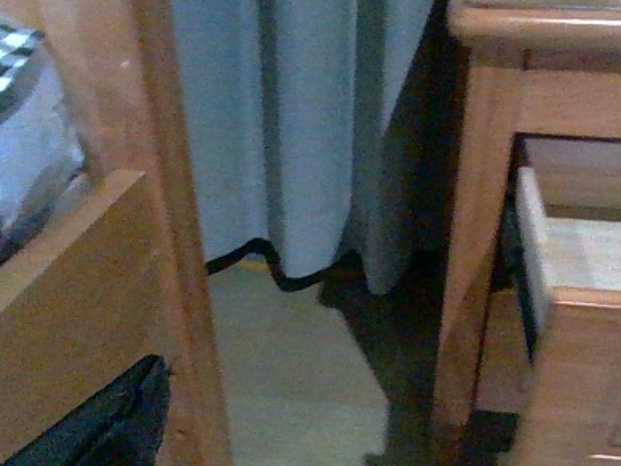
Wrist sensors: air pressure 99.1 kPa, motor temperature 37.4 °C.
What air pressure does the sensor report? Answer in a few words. 99.1 kPa
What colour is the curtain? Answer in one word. Blue
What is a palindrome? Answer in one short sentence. A palindrome is a word or phrase that reads the same forwards and backwards.
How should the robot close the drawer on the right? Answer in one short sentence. Push its front slowly and evenly until it slides shut.
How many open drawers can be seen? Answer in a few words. One open drawer
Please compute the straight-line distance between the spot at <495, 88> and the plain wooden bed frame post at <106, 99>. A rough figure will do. 26cm
